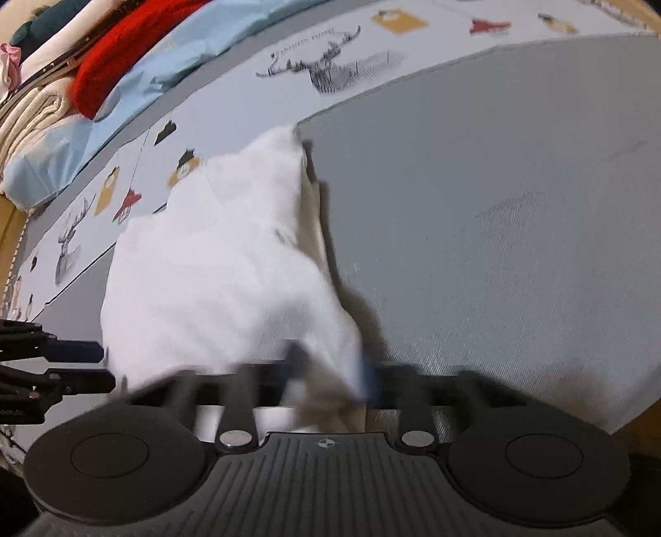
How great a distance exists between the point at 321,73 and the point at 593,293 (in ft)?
1.320

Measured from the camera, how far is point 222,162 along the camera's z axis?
0.236 metres

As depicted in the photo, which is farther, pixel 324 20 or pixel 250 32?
pixel 250 32

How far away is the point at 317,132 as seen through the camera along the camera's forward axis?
0.304 metres

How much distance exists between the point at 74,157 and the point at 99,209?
0.479 meters

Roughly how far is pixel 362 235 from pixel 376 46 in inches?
12.41

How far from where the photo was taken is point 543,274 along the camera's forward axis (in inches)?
6.78

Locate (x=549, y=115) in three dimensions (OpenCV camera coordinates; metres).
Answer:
(0.212, -0.154, 0.209)

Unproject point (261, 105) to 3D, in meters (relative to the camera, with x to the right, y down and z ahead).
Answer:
(-0.092, -0.236, 0.375)

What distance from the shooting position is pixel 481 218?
20.4 cm

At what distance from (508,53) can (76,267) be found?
2.499ft

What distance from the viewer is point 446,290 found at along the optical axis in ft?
0.641

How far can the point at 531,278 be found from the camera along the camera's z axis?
17.5 centimetres

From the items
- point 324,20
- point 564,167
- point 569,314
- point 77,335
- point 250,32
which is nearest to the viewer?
point 569,314

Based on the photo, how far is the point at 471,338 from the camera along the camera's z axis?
178 mm

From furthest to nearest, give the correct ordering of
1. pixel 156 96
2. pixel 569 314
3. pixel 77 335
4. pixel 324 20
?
pixel 156 96
pixel 324 20
pixel 77 335
pixel 569 314

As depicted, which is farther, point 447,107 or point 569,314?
point 447,107

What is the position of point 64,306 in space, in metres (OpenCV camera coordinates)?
(-0.483, 0.055, 0.411)

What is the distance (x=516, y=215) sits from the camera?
194 mm

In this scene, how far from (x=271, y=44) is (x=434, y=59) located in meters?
0.365

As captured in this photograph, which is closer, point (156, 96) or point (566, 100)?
point (566, 100)

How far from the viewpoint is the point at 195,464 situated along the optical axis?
1.84 inches

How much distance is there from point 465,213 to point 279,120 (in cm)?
25.5
